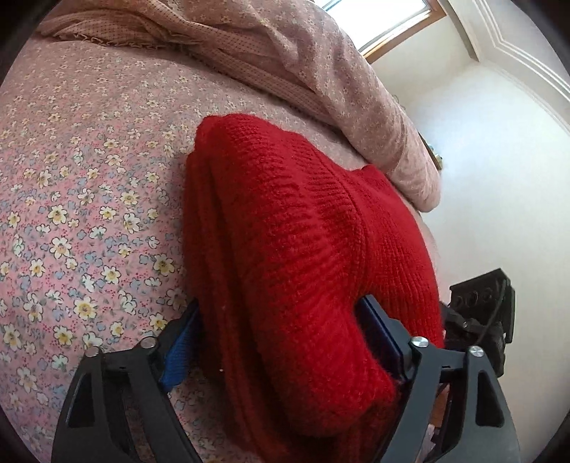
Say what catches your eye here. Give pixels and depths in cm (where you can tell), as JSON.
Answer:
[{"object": "rumpled pink quilt", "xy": [320, 71], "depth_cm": 26.3}, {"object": "flowered bedsheet", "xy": [78, 199]}, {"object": "red knit garment", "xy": [295, 249], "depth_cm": 8.2}]

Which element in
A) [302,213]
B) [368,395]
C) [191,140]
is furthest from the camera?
[191,140]

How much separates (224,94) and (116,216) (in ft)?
0.688

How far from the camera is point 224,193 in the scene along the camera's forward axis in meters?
0.094

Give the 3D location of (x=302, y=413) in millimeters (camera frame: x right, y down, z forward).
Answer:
(6, 64, 62)

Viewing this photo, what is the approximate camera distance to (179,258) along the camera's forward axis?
112mm

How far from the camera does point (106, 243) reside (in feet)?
0.277

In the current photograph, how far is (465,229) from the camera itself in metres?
1.396

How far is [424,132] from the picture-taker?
6.131ft

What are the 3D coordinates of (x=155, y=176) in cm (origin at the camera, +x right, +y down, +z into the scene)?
(-8.7, -4.2, 12.3)

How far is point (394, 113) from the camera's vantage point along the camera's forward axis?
1.300ft

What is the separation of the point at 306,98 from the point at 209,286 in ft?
1.144

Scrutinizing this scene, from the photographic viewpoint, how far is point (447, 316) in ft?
0.479

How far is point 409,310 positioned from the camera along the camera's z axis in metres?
0.113

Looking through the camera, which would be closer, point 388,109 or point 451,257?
point 388,109

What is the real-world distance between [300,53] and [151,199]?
0.288m

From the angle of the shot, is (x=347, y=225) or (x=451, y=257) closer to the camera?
(x=347, y=225)

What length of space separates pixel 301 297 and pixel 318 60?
13.21 inches
